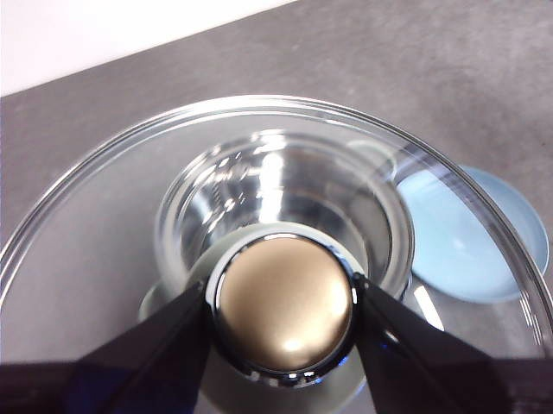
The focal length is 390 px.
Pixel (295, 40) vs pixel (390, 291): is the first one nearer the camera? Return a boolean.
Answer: false
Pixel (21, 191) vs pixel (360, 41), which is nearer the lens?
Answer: pixel (21, 191)
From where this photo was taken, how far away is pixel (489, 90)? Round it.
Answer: ~69 cm
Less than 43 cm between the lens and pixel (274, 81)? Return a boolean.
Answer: false
